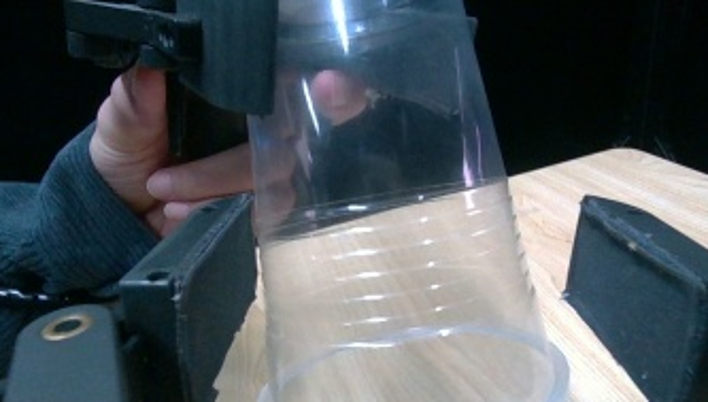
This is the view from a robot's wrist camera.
Prompt: Range to the point at column 398, row 11?
Options: 1.9 in | 3.9 in | 8.1 in | 16.7 in
Response: 3.9 in

Prompt: Range to the point at column 575, row 107?
Options: 85.7 in | 47.6 in | 278.1 in | 154.4 in
Response: 47.6 in

Prompt: Range to the point at column 419, row 1?
Options: 3.9 in | 6.4 in
Response: 3.9 in

Prompt: Range to the point at column 543, row 258?
Options: 9.0 in | 15.3 in | 5.2 in | 26.3 in
Response: 15.3 in

Prompt: Range to the point at column 56, row 13?
Options: 33.7 in | 61.8 in | 113.1 in | 207.1 in
Response: 33.7 in

Prompt: Range to the point at column 166, row 115?
Options: 13.3 in | 57.8 in | 6.4 in | 27.8 in
Response: 6.4 in

Prompt: From the camera, how far is the point at column 621, row 194?
Options: 61.1 in | 33.4 in | 18.2 in
Response: 18.2 in

